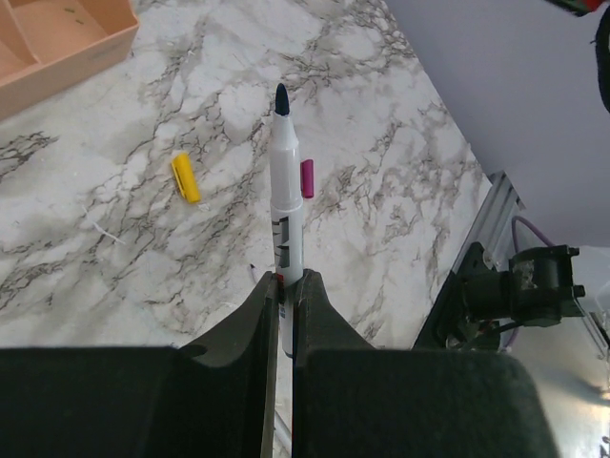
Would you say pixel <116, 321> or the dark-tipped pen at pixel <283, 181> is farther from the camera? Pixel <116, 321>
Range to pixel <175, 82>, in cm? Approximately 33.3 centimetres
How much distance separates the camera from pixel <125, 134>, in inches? Approximately 11.6 inches
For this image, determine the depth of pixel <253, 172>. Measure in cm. Approximately 36.2 centimetres
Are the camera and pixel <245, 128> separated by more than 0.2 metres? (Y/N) Y
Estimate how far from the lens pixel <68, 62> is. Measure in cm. Approximately 24.7 centimetres
